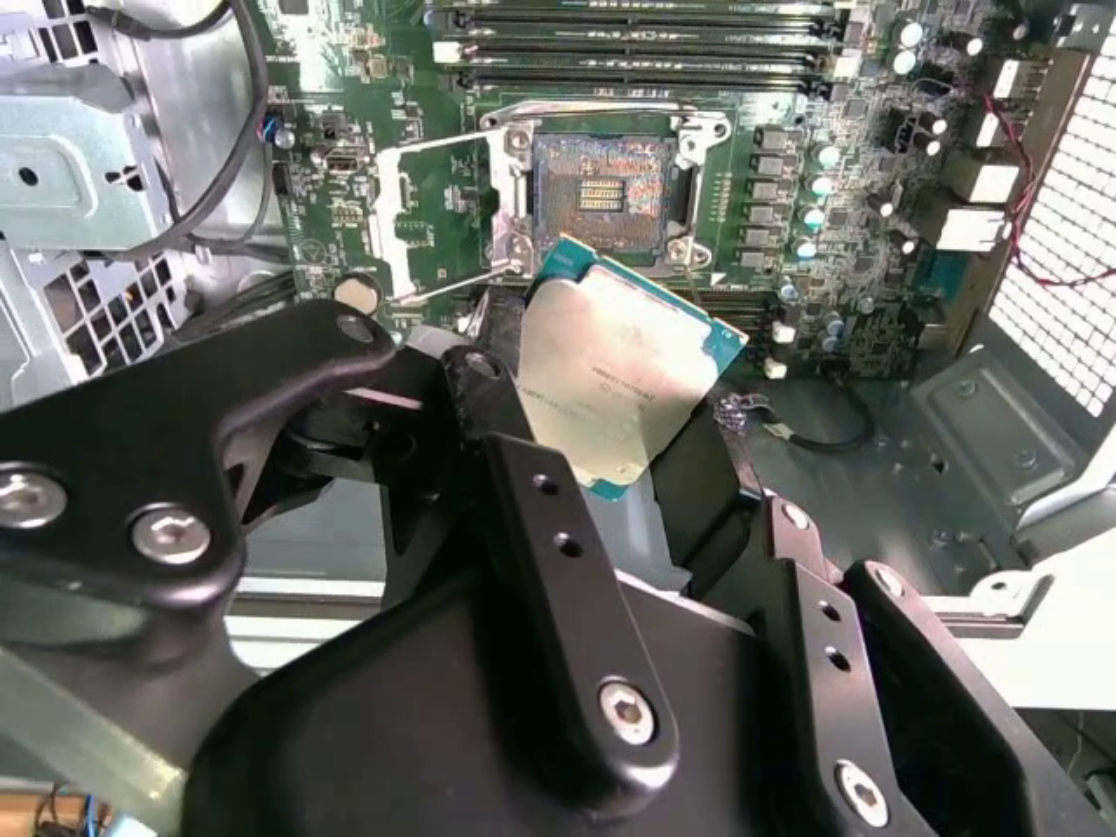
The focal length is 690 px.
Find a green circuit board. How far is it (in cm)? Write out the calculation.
Position in the image: (680, 135)
Edge pixels: (278, 188), (932, 188)
Apparent size = 932 - 278 = 654 px
Actual size ≈ 28.1 cm
Depth = focal length × actual size / apparent size = 690 × 28.1 / 654 = 29.6 cm
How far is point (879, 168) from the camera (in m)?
0.290
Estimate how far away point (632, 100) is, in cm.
27.6
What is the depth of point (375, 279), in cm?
32.6
